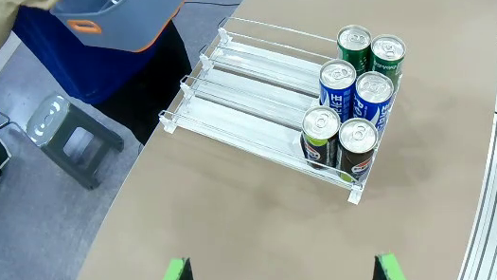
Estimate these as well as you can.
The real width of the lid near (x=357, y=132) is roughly 5 centimetres.
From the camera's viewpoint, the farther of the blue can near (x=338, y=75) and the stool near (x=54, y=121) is the stool.
